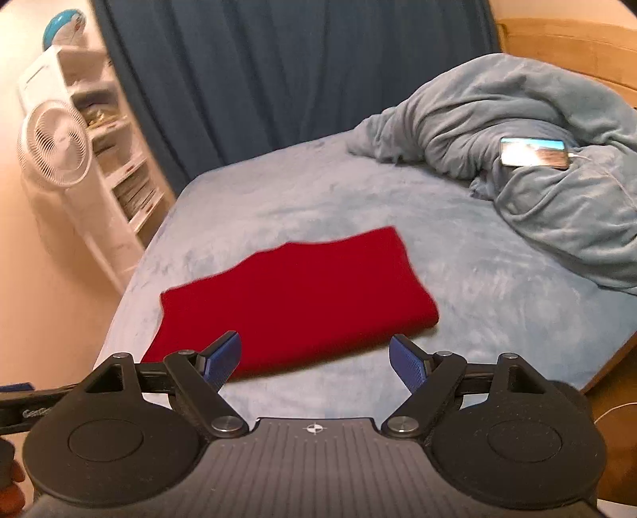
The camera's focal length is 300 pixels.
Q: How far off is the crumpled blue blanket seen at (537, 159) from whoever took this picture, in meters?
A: 0.461
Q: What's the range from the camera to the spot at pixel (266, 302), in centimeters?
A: 53.5
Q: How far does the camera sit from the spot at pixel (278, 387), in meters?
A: 0.420
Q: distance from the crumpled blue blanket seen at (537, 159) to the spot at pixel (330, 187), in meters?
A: 0.637
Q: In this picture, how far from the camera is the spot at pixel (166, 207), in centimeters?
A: 153.2
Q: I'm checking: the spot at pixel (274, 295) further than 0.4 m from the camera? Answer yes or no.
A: Yes
